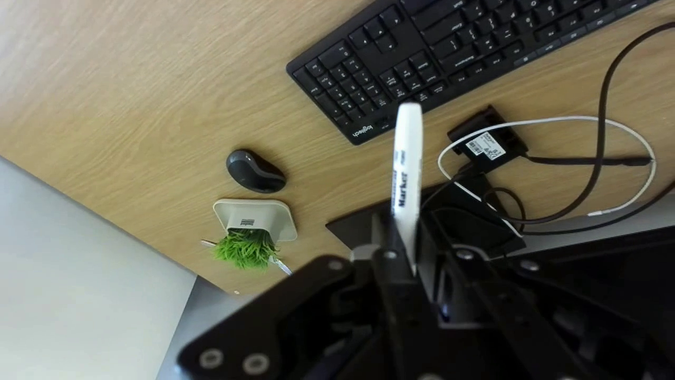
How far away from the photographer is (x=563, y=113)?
47.7 centimetres

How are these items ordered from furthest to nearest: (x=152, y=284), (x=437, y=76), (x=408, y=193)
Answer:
1. (x=152, y=284)
2. (x=437, y=76)
3. (x=408, y=193)

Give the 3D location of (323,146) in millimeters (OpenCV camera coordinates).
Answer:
(-21, -66, 570)

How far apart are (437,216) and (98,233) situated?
2.452ft

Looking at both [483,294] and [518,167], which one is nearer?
[483,294]

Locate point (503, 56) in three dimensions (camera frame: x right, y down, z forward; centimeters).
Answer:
(17.6, -14.3, 41.1)

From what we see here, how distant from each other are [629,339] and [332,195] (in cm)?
56.8

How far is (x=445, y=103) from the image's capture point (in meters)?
0.467

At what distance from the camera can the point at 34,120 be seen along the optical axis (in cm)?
60.1

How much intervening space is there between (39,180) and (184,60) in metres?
0.539

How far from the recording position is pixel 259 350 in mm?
86

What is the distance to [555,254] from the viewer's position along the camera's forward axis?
453 mm

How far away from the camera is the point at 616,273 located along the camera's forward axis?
0.429 metres

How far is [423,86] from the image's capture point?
17.75 inches

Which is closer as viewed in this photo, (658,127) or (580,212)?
(658,127)

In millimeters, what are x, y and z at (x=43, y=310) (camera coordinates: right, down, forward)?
(-579, 233, 762)

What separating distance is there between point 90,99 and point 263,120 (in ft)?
0.824

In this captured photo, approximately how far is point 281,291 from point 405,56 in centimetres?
37.4

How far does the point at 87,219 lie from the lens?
862mm

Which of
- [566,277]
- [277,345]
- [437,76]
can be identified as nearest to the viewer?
[277,345]

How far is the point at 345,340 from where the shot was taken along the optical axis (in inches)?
4.82

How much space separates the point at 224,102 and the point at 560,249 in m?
0.464

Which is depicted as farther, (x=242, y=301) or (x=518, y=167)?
(x=242, y=301)
